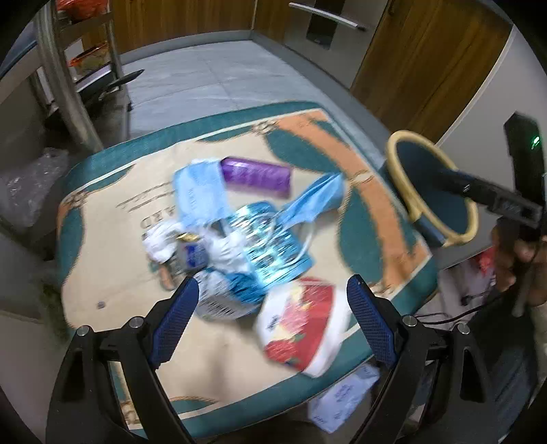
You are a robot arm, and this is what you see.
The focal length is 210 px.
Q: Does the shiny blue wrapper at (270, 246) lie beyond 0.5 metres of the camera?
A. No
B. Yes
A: A
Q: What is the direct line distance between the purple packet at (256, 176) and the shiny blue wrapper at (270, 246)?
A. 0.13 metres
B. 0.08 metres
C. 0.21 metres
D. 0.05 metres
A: B
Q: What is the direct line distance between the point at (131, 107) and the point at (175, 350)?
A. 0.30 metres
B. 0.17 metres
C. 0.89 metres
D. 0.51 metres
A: C
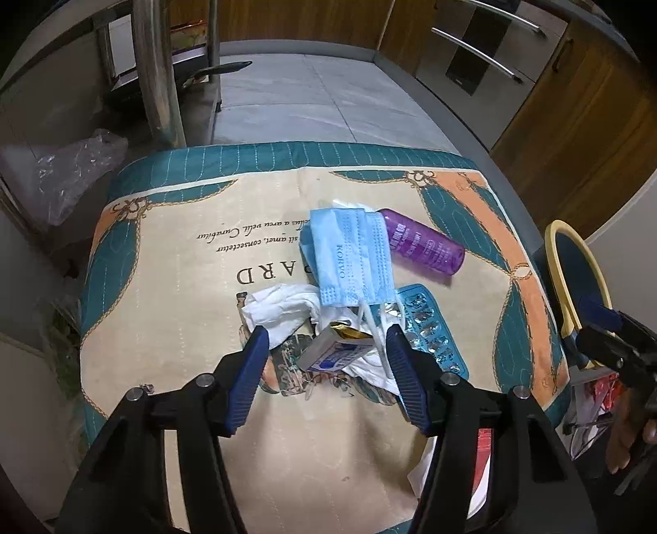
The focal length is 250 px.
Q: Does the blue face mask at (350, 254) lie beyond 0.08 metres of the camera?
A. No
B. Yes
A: B
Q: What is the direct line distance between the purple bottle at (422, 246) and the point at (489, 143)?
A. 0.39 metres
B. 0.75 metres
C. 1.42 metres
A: B
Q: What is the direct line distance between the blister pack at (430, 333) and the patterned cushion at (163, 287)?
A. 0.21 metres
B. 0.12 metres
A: A
